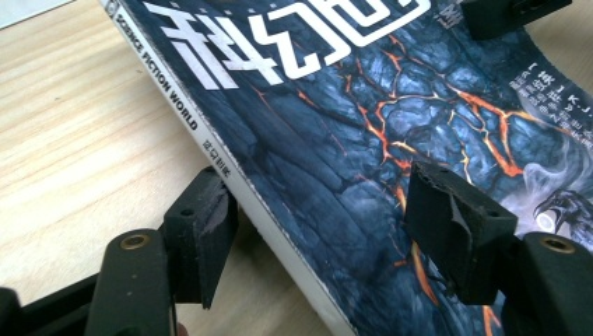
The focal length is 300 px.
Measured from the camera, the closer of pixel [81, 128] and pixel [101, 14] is pixel [81, 128].
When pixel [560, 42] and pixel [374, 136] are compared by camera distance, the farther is pixel [560, 42].
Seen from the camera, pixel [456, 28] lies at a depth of 163 mm.
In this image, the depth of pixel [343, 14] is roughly 148 mm.
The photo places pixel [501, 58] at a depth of 162 mm.
